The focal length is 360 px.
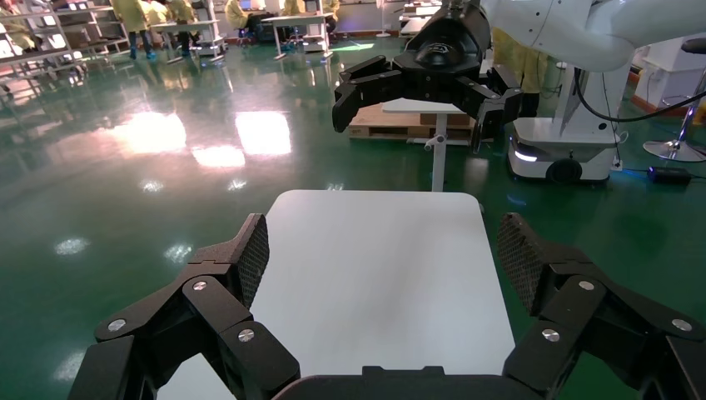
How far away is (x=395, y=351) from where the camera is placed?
0.609 m

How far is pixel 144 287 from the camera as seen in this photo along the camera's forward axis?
1.649 meters

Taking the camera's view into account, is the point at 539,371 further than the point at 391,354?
No

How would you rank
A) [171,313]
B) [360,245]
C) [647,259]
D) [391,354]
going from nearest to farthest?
[171,313]
[391,354]
[360,245]
[647,259]

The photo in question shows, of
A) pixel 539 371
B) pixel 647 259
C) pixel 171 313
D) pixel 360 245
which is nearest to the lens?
pixel 539 371

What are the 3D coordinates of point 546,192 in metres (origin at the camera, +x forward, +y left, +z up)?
(1.948, -1.040, 0.062)

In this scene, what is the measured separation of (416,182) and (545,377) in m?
2.375

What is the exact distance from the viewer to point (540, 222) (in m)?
1.720

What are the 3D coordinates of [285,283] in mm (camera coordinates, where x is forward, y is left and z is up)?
(724, 137, -158)

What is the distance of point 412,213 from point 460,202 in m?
0.152

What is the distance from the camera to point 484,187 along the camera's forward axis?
1.992 metres

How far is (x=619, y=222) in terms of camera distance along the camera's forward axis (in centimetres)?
172.5

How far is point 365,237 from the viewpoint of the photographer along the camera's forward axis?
0.849 m

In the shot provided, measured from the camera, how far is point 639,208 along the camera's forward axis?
182.6 cm

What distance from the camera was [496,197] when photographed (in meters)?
1.908

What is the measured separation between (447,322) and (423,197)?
0.414 meters

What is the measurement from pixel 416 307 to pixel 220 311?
63.3 cm

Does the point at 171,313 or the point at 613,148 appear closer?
the point at 171,313

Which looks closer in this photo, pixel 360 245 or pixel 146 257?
pixel 360 245

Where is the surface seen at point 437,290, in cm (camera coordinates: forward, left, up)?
(72.4, -16.7, -17.2)

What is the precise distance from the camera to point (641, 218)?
175.3 centimetres

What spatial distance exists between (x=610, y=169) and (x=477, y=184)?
2.354ft

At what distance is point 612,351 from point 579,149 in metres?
2.166
